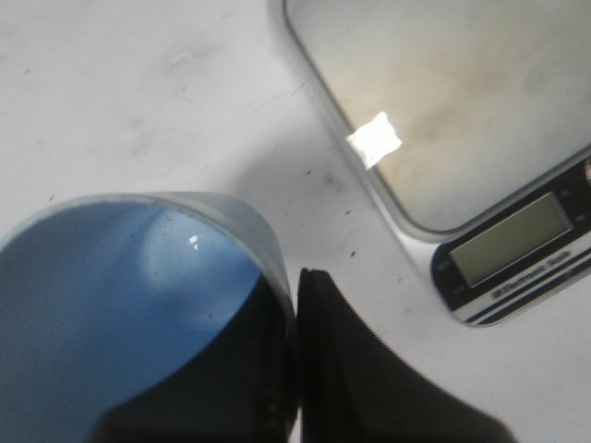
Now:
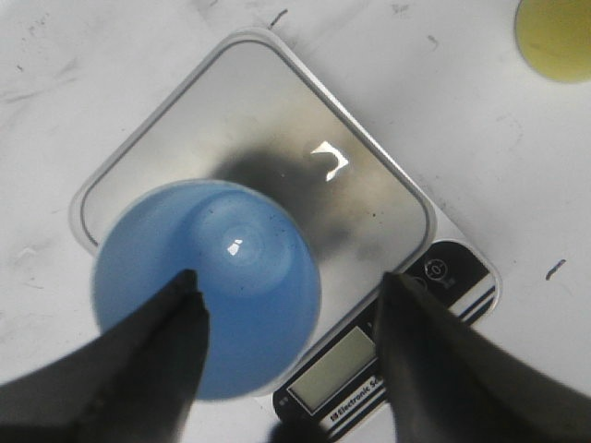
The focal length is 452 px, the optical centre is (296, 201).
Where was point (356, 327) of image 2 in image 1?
[549, 193]
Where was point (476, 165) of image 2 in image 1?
out of view
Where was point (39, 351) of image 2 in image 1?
[173, 170]
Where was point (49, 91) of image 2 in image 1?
out of view
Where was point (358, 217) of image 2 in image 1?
out of view
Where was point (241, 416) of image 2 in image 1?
[375, 284]
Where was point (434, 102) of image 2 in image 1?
out of view
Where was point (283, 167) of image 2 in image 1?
out of view
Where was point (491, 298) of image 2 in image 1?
out of view
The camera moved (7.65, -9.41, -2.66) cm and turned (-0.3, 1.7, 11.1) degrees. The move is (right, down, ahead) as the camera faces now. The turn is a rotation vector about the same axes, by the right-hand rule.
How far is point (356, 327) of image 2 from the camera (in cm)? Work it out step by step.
In image 1: (549, 193)
Lens distortion: small
Corrected for the turn = (549, 193) rotated by (0.3, -1.7, -11.1) degrees = (525, 144)
Disparity in y = 144 − 327 = -183 px
Pixels from centre = 144 − 201 = -57 px
Depth = (focal length × move down − pixels from centre × move ahead) / disparity = (452 × (-9.41) − (-57) × (-2.66)) / (-183) = (-4253.32 − 151.62) / (-183) = -4404.94 / (-183) = 24.1 cm
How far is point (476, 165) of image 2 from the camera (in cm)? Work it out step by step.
In image 1: out of view, so can't triangulate
Estimated depth ≈ 25.4 cm
